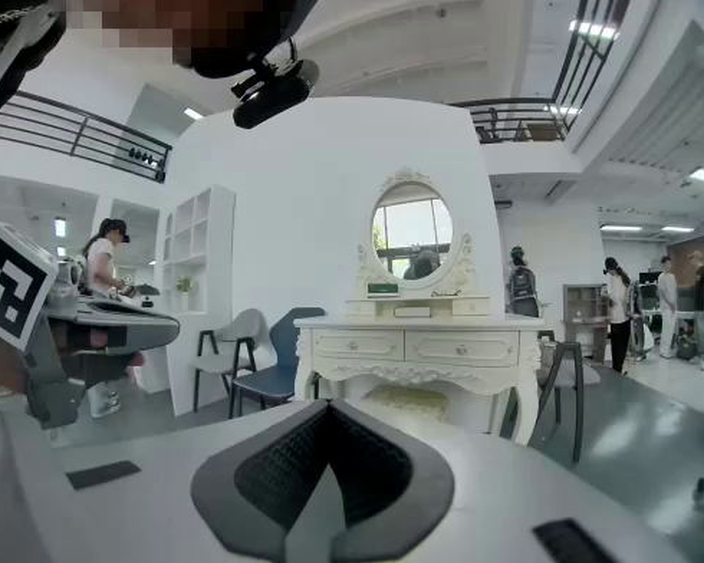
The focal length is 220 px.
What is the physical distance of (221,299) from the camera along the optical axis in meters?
1.599

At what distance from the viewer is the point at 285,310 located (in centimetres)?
143.3

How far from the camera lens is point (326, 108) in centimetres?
134.0

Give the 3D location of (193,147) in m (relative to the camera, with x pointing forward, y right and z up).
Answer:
(1.958, -1.823, 1.617)

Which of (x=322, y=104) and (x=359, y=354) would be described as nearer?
(x=359, y=354)

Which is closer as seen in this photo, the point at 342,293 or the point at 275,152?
the point at 342,293

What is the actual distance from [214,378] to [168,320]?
1839 mm

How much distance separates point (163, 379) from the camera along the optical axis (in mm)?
1579

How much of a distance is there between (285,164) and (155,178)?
2.015 m

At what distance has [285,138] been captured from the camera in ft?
4.837

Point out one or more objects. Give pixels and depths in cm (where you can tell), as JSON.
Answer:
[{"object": "white dressing table", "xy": [423, 348], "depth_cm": 75.8}, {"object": "blue chair", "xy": [288, 352], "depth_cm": 135.2}, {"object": "dark chair", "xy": [565, 371]}, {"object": "pale cushioned stool", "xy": [404, 407]}, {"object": "white shelf", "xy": [203, 287], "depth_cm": 161.6}, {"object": "grey chair", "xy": [236, 345], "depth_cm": 120.6}]

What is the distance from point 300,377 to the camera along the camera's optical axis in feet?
3.035

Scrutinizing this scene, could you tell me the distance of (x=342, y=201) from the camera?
1.283 m

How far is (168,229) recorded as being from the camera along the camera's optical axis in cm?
186.9

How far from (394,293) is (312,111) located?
1.460 metres

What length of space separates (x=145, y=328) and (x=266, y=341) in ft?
4.827

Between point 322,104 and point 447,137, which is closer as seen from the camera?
point 447,137

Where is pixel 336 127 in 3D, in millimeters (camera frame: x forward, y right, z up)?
(1306, -87, 1048)
